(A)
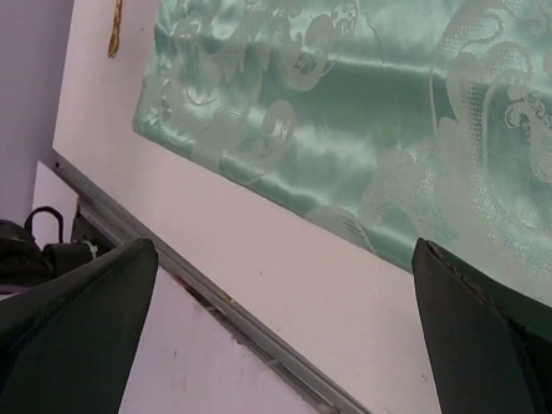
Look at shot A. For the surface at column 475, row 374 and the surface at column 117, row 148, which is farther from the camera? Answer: surface at column 117, row 148
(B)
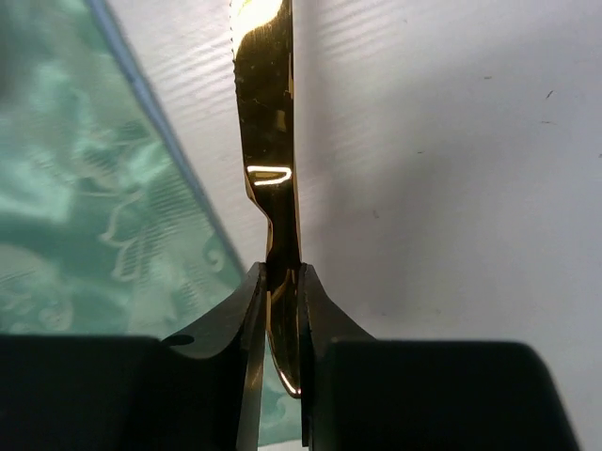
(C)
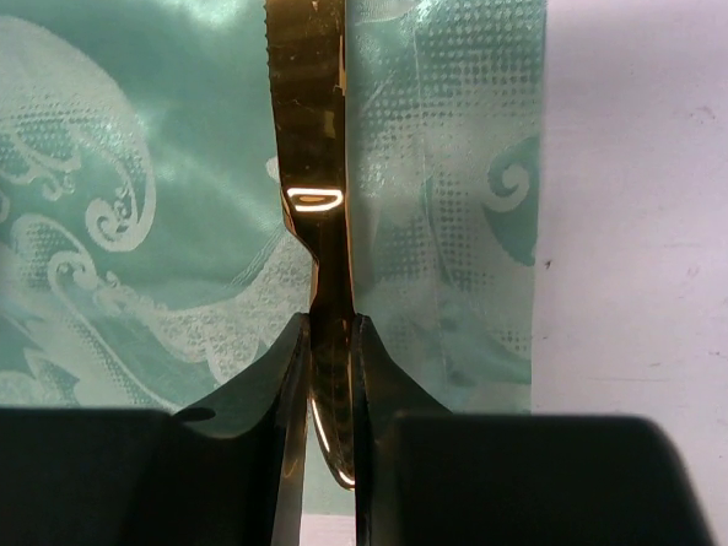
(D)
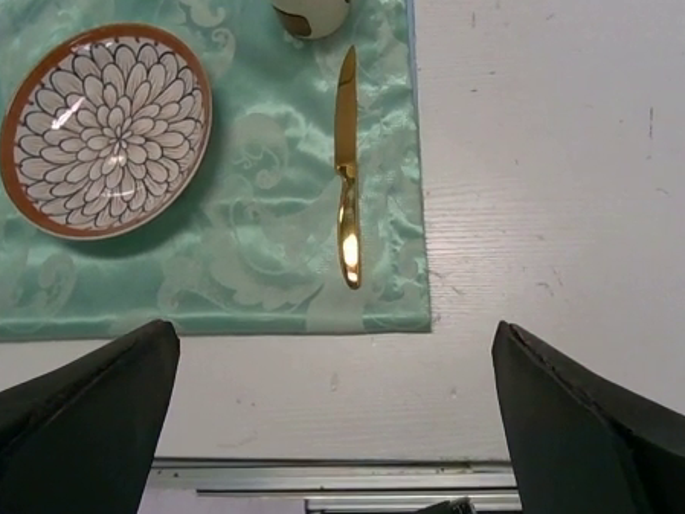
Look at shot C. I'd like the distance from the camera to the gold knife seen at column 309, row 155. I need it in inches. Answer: 4.7
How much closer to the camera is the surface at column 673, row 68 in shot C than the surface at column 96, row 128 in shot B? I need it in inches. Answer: 2.4
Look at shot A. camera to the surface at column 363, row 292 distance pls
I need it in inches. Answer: 12.5
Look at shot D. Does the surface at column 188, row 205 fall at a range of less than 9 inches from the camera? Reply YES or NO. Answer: NO
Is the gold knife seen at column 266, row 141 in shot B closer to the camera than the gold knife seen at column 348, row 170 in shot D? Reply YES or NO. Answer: YES
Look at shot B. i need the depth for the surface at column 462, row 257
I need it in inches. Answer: 7.3
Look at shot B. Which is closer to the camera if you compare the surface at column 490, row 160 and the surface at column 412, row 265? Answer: surface at column 490, row 160
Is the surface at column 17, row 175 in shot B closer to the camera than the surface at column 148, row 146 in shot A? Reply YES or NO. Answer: YES
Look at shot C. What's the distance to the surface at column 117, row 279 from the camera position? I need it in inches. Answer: 6.5
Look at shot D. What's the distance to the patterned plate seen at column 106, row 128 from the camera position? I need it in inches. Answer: 22.1
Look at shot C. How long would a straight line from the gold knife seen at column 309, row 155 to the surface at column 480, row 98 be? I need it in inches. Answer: 1.8
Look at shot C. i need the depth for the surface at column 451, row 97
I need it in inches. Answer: 4.9
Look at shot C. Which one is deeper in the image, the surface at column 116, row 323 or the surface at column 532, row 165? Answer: surface at column 116, row 323
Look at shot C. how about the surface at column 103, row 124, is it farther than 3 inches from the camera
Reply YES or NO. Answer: YES
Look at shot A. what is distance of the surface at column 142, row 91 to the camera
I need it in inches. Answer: 22.0
